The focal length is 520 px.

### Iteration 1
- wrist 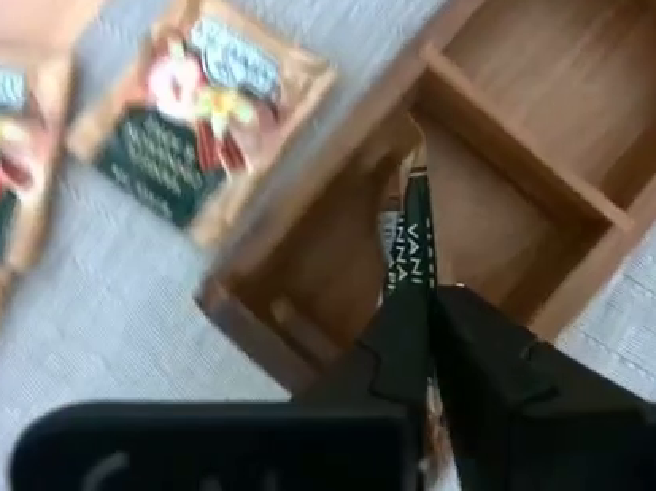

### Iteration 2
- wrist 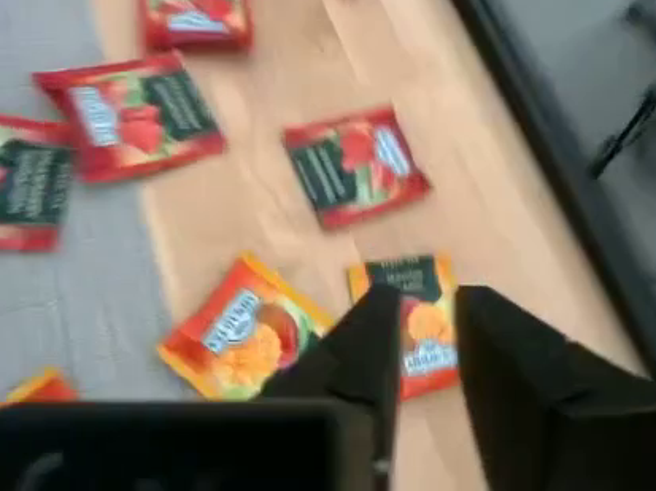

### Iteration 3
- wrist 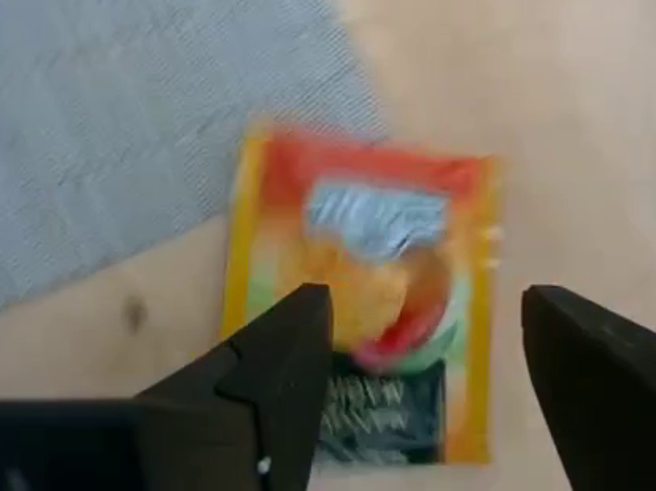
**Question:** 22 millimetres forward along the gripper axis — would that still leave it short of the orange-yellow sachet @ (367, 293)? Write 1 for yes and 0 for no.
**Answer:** 0

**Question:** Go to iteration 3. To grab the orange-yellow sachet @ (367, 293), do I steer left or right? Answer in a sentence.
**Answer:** The orange-yellow sachet @ (367, 293) is positioned to the gripper's left.

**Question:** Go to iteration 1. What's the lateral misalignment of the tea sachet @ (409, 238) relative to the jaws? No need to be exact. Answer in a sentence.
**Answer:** The side offset from the fingertips to the tea sachet @ (409, 238) works out to 5 millimetres left.

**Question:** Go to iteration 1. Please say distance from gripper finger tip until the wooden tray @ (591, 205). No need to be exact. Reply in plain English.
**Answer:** Straight-line range from the fingertips to the wooden tray @ (591, 205): 56 millimetres.

